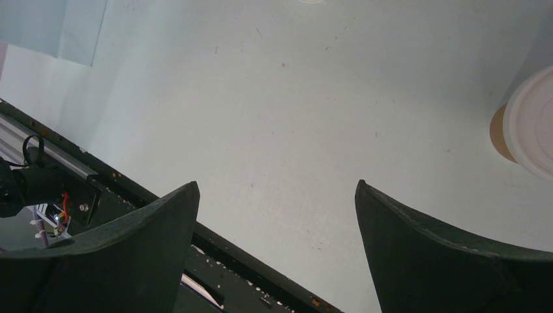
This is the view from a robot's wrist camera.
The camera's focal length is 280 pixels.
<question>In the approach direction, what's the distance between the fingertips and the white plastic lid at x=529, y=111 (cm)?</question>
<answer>Close to 6.6 cm.</answer>
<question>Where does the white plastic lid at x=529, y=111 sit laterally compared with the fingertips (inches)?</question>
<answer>Something like 7.0 in to the right.</answer>
